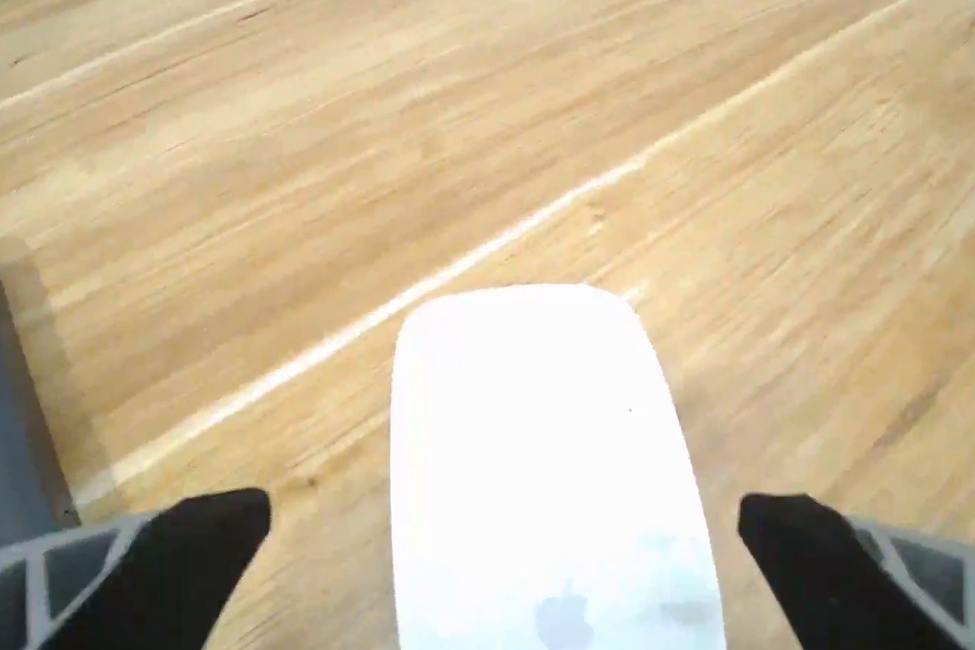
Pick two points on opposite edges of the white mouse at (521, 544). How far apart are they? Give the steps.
Real size: about 5.7 cm
Opposite edges: (392, 557), (706, 527)
Size in the image = sqrt((706 - 392)^2 + (557 - 527)^2) = 315 px
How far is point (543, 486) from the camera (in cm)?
13.7
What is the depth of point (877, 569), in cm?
7.8
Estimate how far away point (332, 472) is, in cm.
16.2
